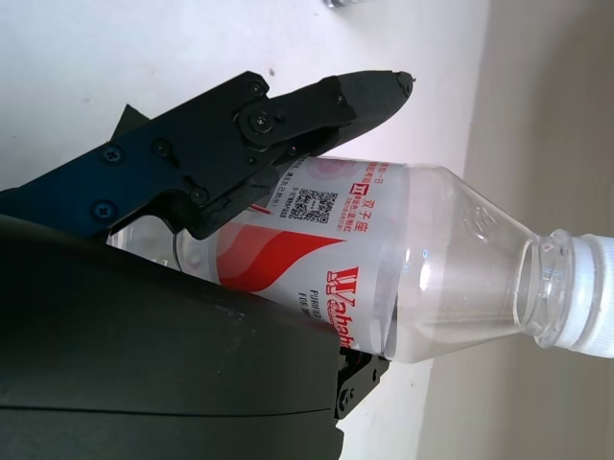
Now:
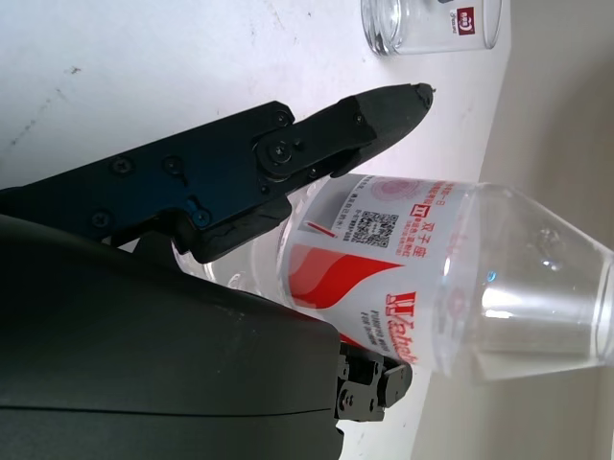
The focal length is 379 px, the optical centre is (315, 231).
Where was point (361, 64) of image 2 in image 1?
[313, 18]
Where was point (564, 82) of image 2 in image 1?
[550, 27]
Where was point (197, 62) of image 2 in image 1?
[120, 19]
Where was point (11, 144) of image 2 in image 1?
out of view
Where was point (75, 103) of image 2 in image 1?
out of view
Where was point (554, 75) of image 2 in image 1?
[539, 20]
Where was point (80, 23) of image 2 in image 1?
out of view
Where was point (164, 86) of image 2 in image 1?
[86, 44]
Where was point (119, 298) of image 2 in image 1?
on the gripper
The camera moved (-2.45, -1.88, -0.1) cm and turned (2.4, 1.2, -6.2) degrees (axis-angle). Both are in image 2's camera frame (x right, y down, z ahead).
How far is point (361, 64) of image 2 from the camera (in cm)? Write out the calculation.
In image 1: (313, 18)
Lens distortion: small
With the camera's turn undone = (313, 18) rotated by (-2.4, -1.2, 6.2) degrees = (327, 39)
Parallax in x = 327 - 361 = -34 px
Pixels from centre = 327 - 315 = 12 px
Depth = (focal length * move right - pixels from centre * move ahead) / parallax = (379 * (-2.45) - 12 * (-0.1)) / (-34) = (-928.55 - (-1.2)) / (-34) = -927.35 / (-34) = 27.3 cm
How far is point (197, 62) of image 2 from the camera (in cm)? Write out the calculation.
In image 1: (120, 19)
Lens distortion: small
With the camera's turn undone = (120, 19) rotated by (-2.4, -1.2, 6.2) degrees = (138, 18)
Parallax in x = 138 - 197 = -59 px
Pixels from centre = 138 - 315 = -177 px
Depth = (focal length * move right - pixels from centre * move ahead) / parallax = (379 * (-2.45) - (-177) * (-0.1)) / (-59) = (-928.55 - 17.7) / (-59) = -946.25 / (-59) = 16.0 cm
